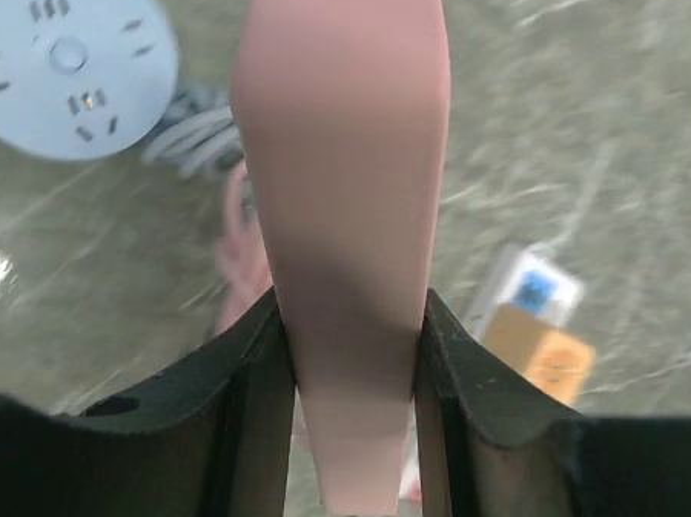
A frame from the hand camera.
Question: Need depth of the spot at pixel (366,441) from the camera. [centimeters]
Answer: Roughly 16.2 cm.

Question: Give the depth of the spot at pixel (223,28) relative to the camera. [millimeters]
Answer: Close to 348 mm.

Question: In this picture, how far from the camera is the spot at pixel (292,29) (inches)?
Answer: Maybe 2.9 in.

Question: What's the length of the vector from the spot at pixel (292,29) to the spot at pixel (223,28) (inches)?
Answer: About 11.8 in, straight-line.

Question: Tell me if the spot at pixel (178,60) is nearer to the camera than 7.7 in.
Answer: No

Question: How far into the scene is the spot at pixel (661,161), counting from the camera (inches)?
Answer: 21.0 in.

